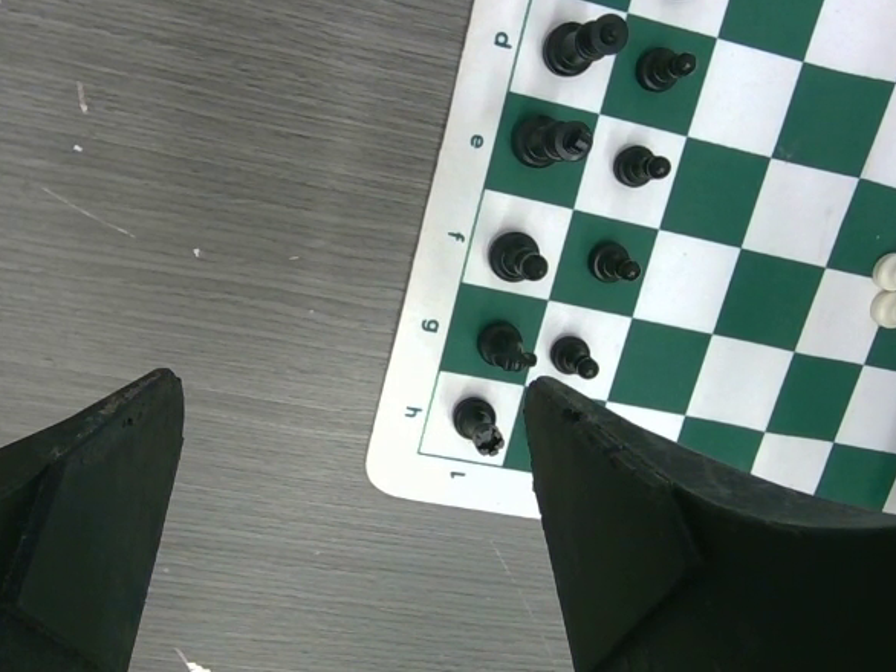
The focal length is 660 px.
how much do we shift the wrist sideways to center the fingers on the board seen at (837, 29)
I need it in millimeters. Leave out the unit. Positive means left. -184
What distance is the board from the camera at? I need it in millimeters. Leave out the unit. 249
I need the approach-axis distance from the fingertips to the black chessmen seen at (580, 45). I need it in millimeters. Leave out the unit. 128
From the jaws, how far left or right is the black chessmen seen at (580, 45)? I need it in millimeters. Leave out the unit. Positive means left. -76
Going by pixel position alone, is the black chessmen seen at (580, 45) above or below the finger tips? above
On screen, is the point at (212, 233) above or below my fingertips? above
